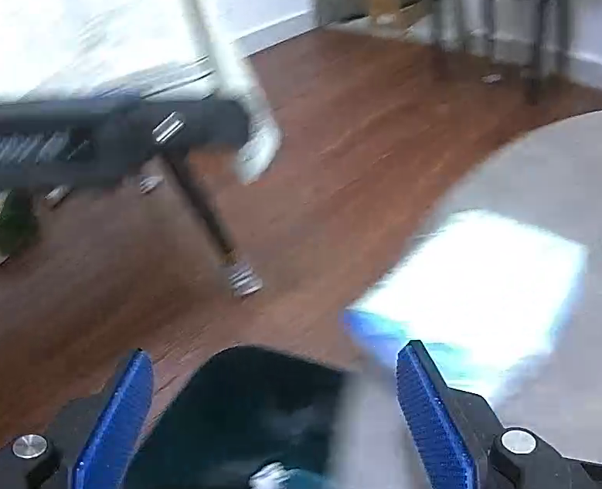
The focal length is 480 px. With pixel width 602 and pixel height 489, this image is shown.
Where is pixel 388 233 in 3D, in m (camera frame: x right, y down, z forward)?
(0.186, -0.022, 1.002)

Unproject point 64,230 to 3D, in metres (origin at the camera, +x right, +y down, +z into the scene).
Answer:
(-0.660, -0.035, 1.212)

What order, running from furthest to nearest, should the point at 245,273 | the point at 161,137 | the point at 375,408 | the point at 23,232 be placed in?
the point at 23,232
the point at 245,273
the point at 375,408
the point at 161,137

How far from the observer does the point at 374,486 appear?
13.0 centimetres

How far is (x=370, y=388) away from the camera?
157 millimetres

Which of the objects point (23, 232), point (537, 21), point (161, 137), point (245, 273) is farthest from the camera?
point (23, 232)

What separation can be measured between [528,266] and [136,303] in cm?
90.9

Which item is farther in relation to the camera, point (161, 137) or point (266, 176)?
point (266, 176)

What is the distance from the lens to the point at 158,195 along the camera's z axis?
1259mm

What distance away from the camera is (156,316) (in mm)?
919

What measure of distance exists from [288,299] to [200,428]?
435 millimetres

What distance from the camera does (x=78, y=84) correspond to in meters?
0.503

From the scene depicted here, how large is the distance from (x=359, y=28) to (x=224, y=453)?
2.123 metres

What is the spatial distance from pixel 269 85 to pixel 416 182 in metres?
0.876

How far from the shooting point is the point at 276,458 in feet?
2.022

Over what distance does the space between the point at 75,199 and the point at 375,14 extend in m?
1.605

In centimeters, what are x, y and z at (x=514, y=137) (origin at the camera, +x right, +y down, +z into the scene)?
(60.4, -29.5, 121.8)

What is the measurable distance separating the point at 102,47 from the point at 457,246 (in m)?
0.501

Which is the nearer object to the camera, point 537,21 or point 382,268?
point 382,268

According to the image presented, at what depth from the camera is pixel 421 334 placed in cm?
14.8

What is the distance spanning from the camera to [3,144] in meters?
0.087

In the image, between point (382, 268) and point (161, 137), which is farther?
point (382, 268)

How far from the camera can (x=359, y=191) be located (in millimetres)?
1137
